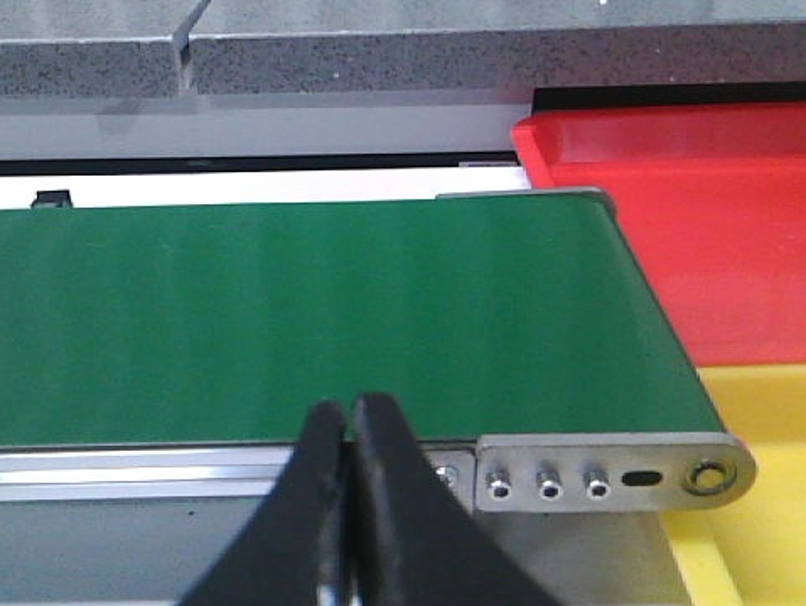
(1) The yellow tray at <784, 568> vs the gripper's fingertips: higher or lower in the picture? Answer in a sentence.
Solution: The yellow tray at <784, 568> is lower in the picture.
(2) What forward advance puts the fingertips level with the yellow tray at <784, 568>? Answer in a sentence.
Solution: Looking down the gripper's axis, the fingertips are behind the yellow tray at <784, 568> by 131 millimetres.
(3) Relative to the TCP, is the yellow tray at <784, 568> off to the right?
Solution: Yes
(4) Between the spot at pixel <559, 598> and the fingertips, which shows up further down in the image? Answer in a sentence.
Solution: In the image, the spot at pixel <559, 598> appears further down.
